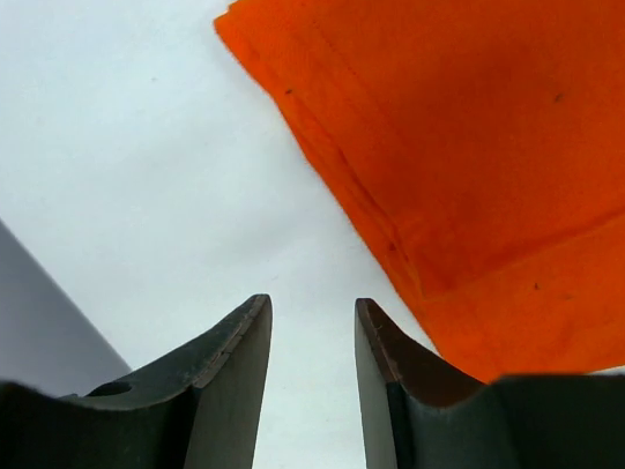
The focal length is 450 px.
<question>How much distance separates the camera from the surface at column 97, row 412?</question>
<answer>Roughly 0.043 meters.</answer>
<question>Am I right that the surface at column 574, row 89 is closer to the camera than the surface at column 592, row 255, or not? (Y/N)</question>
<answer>Y.</answer>
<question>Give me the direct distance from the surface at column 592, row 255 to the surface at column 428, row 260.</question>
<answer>I get 0.062 meters.</answer>
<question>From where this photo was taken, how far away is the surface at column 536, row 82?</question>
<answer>0.145 meters, roughly.</answer>
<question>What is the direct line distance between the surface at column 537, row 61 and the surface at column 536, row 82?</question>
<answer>~0.006 meters</answer>
